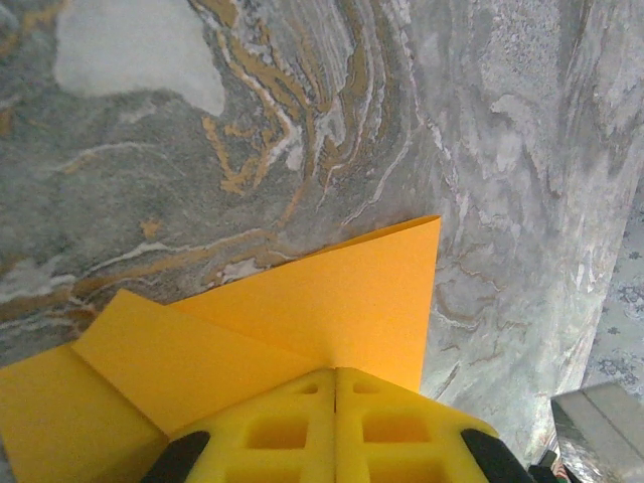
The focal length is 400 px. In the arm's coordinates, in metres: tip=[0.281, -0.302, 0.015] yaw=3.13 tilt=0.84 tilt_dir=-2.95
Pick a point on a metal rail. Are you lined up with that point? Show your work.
Metal rail: at (599, 423)
Where the gripper would land if lowered straight down: (324, 386)
Gap right in the picture ≈ 0.076 m
Gap up in the picture ≈ -0.032 m
Picture right, in the arm's axes = (cos(yaw), sin(yaw)) = (cos(3.13), sin(3.13)) = (-1.000, 0.012)
Picture up, in the arm's axes = (-sin(yaw), cos(yaw)) = (-0.012, -1.000)
Move = gap right * picture right + gap up * picture up = 0.076 * (-1.000, 0.012) + (-0.032) * (-0.012, -1.000) = (-0.076, 0.033) m
Target = tip + move = (0.281, -0.302) + (-0.076, 0.033) = (0.205, -0.269) m
Distance to move = sqrt((-0.076)^2 + 0.033^2) = 0.083 m
Lined up (within 0.02 m)? 0.083 >= 0.02, so no
